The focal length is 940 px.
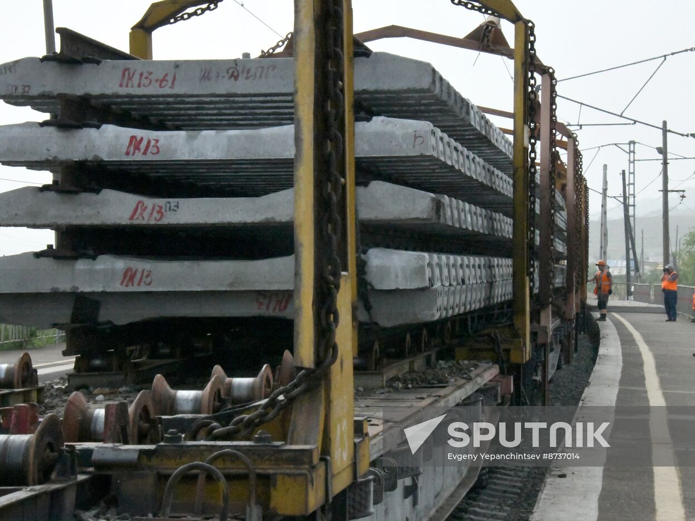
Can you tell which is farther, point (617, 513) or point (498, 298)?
point (498, 298)

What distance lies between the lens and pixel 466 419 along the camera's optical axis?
19.5 feet

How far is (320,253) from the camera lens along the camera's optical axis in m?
2.99

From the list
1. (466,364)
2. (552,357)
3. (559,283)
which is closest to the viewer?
(466,364)

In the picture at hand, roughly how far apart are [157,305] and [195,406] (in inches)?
49.0

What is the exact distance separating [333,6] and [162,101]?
1953 mm

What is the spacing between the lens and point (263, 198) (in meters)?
4.54

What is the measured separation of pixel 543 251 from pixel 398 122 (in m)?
5.45

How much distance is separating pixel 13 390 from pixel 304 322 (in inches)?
68.5

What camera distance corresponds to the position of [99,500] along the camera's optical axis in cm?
287

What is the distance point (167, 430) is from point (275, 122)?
2186mm

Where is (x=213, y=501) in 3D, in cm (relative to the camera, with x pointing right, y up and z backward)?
(-39, -71, -278)

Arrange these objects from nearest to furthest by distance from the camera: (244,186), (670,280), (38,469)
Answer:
(38,469) → (244,186) → (670,280)

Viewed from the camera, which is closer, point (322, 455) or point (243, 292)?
point (322, 455)

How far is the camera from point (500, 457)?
8.36 m

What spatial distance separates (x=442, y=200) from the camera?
4957mm

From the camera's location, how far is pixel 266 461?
2793 mm

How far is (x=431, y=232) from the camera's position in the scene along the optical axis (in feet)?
20.6

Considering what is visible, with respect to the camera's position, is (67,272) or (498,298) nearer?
(67,272)

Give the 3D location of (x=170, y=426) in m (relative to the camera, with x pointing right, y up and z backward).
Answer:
(-0.64, -0.60, -3.42)

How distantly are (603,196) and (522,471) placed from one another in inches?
2232

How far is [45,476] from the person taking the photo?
2747 mm

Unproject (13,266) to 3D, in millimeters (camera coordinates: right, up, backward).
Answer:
(-1629, -27, -4610)
